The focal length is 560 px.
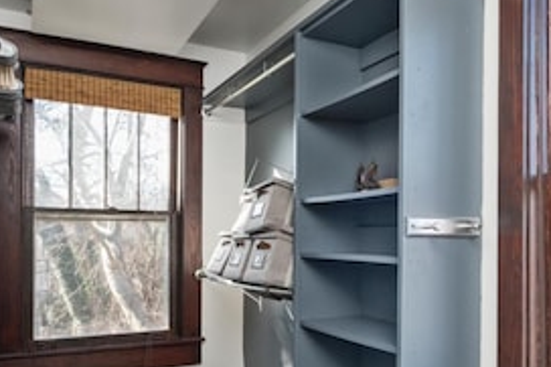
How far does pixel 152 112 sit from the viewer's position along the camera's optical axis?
383 centimetres

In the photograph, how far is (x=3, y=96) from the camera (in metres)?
2.80

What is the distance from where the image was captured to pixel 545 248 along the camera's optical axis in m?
1.58

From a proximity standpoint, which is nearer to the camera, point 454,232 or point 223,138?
point 454,232

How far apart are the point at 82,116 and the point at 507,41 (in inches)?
109

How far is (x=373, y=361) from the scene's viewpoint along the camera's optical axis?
7.95 feet

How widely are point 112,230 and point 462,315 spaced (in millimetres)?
2559

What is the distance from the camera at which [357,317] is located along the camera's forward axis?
2.47 m

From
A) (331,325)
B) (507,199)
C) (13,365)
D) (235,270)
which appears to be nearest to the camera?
(507,199)

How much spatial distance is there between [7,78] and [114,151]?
4.92ft

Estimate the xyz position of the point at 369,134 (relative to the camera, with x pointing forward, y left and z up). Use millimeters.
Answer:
(2578, -448, 219)

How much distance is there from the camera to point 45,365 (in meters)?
3.51

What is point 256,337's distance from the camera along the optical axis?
3.73 meters

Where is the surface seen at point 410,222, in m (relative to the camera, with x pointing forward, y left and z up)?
(1.70, -0.42, -0.12)

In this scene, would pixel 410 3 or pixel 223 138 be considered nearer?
pixel 410 3

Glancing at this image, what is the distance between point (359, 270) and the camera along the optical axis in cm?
253

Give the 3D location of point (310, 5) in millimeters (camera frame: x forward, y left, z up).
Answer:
(3287, -232, 988)

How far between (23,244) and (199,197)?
1.01 meters

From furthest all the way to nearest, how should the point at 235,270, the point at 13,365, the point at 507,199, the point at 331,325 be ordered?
the point at 13,365, the point at 235,270, the point at 331,325, the point at 507,199

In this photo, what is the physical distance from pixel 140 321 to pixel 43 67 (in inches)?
62.6

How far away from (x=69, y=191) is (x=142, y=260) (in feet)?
1.90

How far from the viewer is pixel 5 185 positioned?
140 inches

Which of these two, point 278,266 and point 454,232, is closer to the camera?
point 454,232
